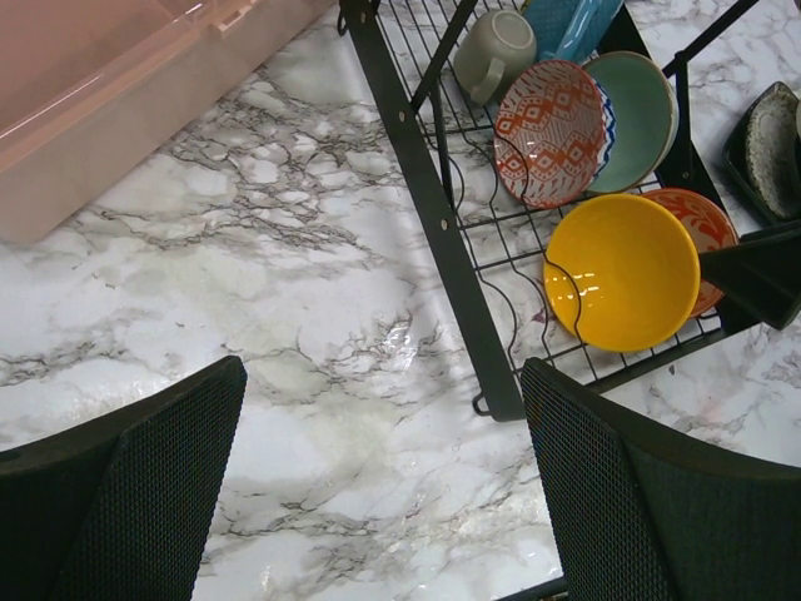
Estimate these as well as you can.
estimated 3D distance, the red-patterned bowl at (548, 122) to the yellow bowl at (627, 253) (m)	0.142
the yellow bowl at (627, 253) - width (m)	0.123
